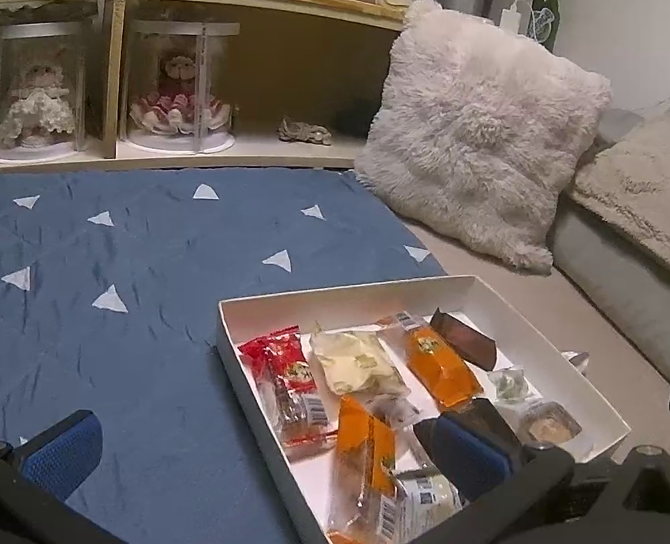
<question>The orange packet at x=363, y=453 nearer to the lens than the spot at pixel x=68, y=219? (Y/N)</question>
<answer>Y</answer>
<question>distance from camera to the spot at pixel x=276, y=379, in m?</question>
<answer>approx. 0.402 meters</answer>
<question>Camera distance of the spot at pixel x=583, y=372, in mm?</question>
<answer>approx. 587 millimeters</answer>
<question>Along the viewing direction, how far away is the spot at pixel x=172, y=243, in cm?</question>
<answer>approx. 56.6 centimeters</answer>
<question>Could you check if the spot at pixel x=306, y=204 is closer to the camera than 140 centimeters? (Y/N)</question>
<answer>Y</answer>
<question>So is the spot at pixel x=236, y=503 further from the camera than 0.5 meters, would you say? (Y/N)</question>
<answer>N</answer>
